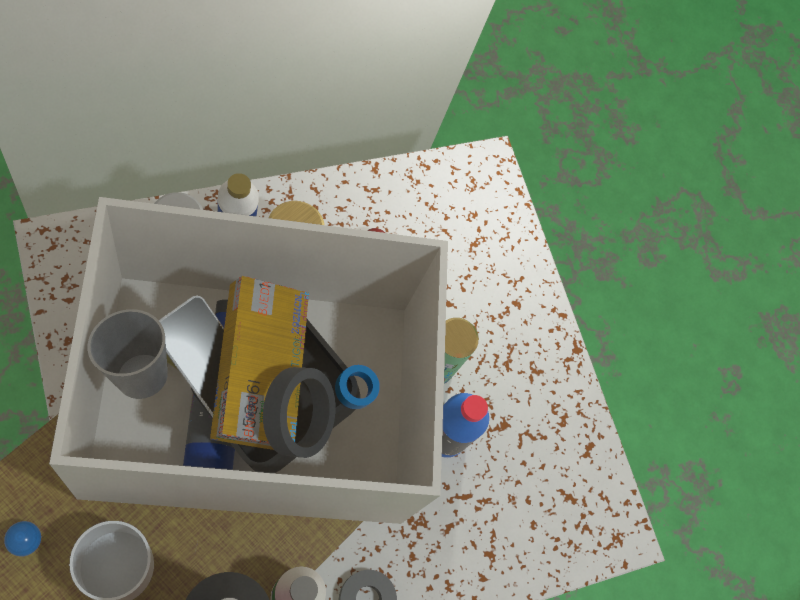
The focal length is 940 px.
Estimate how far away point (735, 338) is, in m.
2.48
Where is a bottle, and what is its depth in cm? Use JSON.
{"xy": [463, 422], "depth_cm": 112.7}
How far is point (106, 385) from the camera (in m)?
1.19
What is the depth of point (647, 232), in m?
2.54
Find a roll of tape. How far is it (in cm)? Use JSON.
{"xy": [279, 406], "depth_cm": 98.9}
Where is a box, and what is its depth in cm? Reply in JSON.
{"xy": [257, 357], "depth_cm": 105.0}
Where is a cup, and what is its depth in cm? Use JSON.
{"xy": [130, 352], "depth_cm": 107.0}
